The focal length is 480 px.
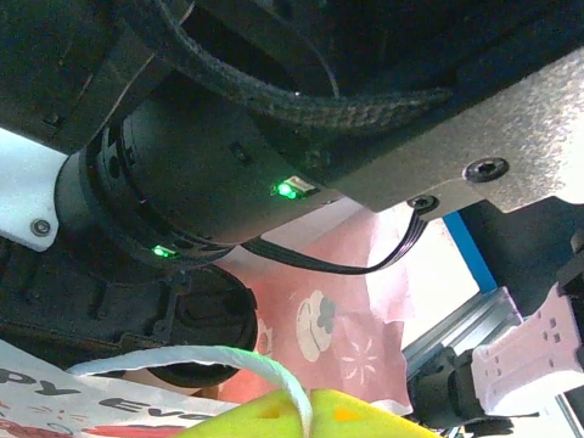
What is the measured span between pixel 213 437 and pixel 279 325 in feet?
0.70

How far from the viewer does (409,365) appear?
589mm

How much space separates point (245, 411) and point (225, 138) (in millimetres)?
56

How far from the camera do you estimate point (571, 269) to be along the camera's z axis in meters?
0.28

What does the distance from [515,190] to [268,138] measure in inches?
1.87

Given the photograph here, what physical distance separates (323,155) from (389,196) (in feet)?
0.05

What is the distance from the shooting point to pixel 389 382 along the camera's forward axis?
0.21 m

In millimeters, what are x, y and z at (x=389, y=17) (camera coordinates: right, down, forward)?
(14, -29, 68)

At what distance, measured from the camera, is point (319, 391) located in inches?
3.41

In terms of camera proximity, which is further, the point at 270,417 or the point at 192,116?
the point at 192,116

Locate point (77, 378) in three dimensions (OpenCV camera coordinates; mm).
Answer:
(-75, 56, 164)

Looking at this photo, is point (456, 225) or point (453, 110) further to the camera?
point (456, 225)

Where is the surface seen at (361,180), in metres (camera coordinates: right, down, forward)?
(0.012, -0.006, 0.081)

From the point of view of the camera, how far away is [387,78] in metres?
0.07

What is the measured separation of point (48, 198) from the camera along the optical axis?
0.536 ft

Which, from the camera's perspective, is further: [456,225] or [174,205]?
[456,225]

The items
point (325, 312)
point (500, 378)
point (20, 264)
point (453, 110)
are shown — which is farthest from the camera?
point (500, 378)

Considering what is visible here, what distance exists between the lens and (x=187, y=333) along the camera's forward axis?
25.3 cm

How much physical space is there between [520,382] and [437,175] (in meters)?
0.35

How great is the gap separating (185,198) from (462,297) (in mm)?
671

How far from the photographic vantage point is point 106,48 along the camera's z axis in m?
0.08

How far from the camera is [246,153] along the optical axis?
0.337 ft

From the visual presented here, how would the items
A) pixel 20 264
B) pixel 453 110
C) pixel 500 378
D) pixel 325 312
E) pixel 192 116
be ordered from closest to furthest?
pixel 453 110
pixel 192 116
pixel 20 264
pixel 325 312
pixel 500 378
